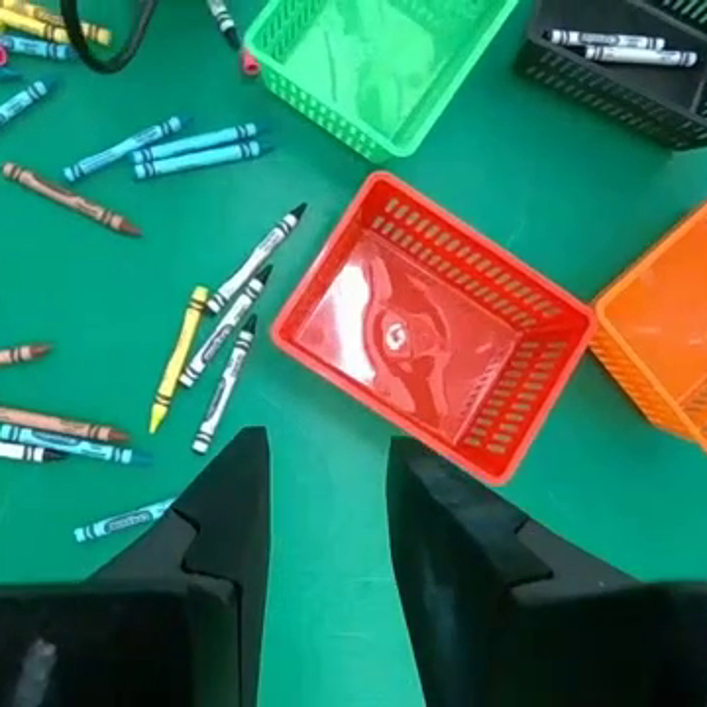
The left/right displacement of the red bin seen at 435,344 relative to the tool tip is 9.0 centimeters to the right.
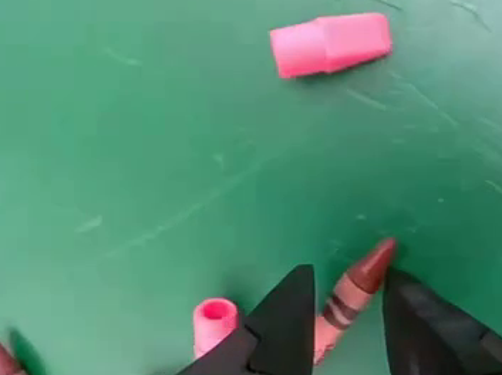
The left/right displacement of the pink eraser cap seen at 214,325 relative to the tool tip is 3.4 centimeters to the left.
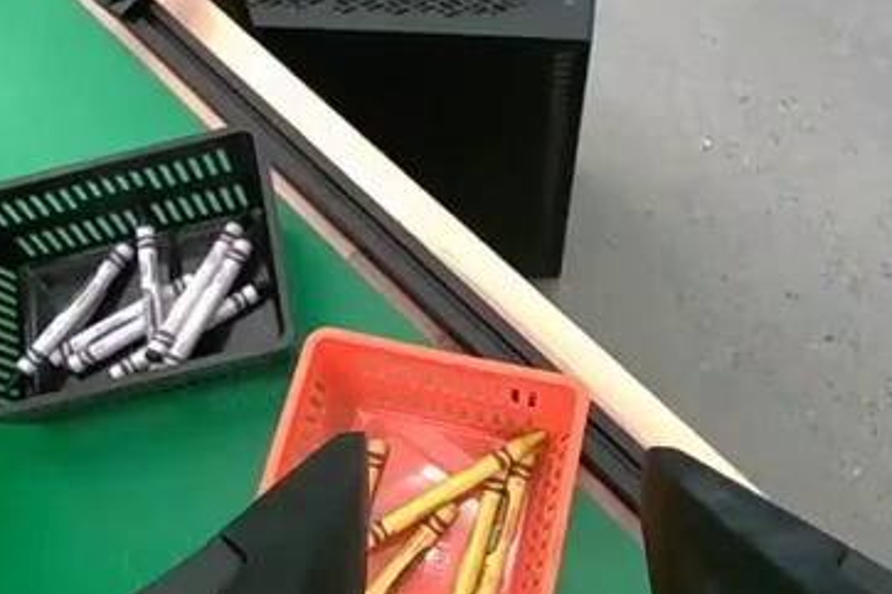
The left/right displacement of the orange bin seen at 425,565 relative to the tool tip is 1.5 centimeters to the left.
